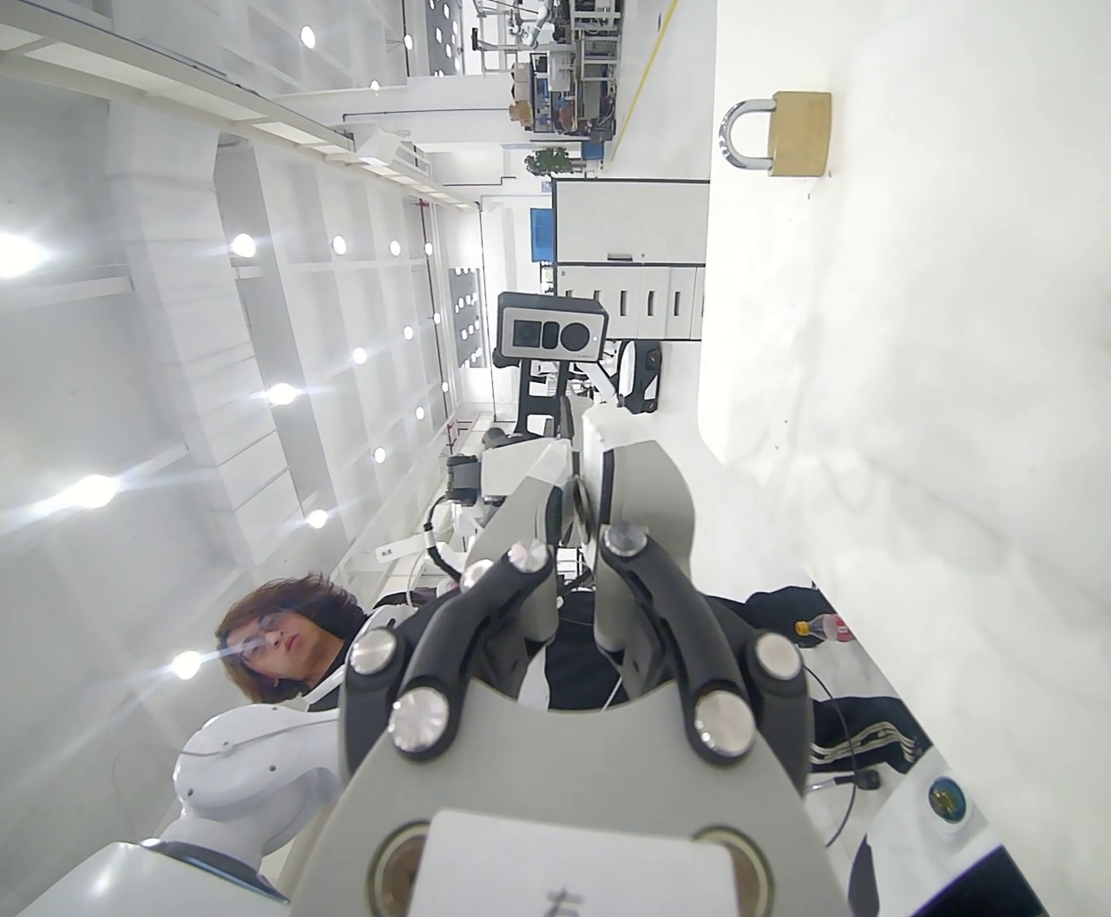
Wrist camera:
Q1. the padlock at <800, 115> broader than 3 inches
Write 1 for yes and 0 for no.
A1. 0

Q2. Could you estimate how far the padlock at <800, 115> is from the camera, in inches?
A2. 8.8 inches.

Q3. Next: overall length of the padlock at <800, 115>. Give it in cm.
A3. 6.2 centimetres.

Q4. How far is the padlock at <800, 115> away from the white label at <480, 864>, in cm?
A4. 33.1 centimetres.

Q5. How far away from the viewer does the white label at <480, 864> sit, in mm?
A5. 43 millimetres.

